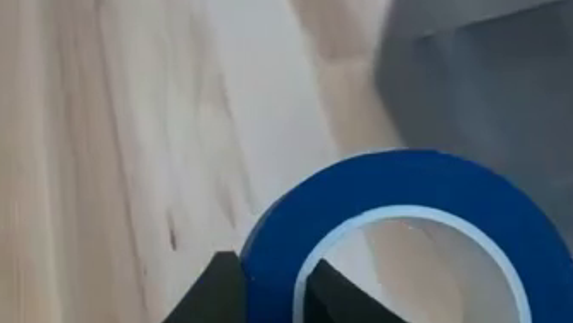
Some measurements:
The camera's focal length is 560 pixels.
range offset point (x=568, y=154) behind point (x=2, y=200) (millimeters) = 44
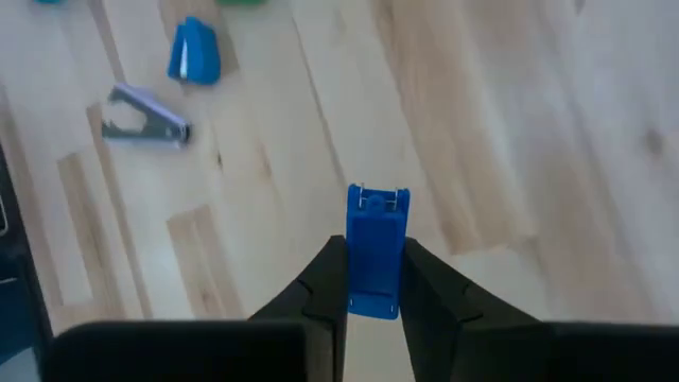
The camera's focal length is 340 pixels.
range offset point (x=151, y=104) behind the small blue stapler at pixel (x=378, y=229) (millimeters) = 125
